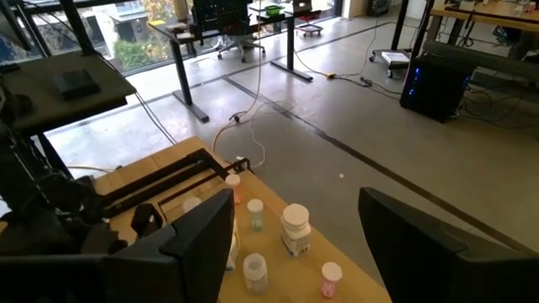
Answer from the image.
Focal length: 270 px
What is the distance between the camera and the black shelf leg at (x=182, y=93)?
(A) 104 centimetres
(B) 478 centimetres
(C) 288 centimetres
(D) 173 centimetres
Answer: C
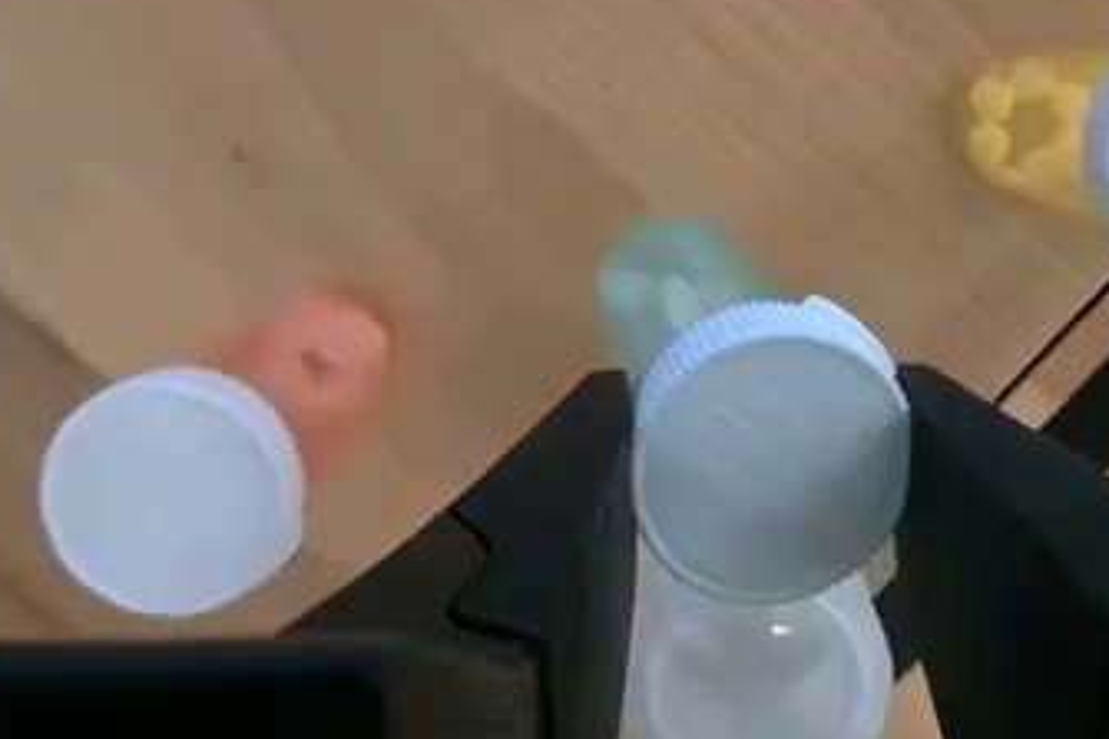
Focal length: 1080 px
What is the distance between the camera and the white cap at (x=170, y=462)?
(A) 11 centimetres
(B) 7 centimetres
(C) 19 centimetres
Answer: A
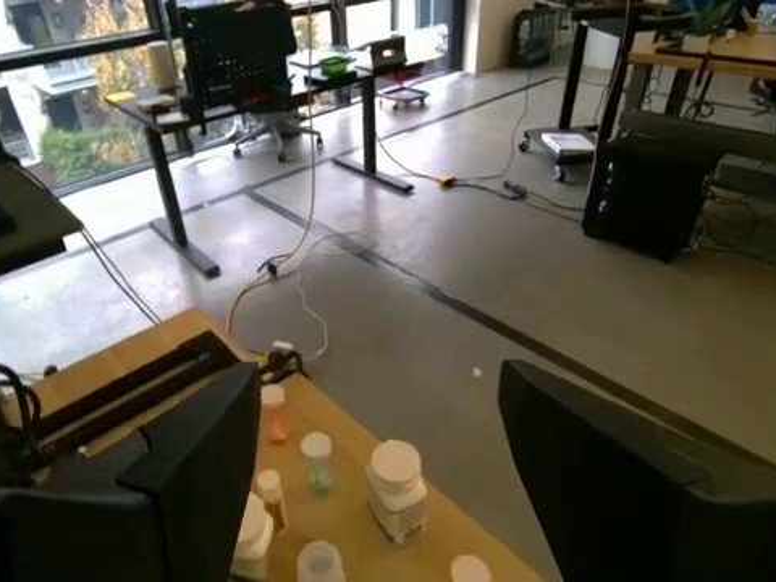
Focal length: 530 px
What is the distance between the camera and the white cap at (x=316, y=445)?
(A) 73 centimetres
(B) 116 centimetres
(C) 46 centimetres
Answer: C
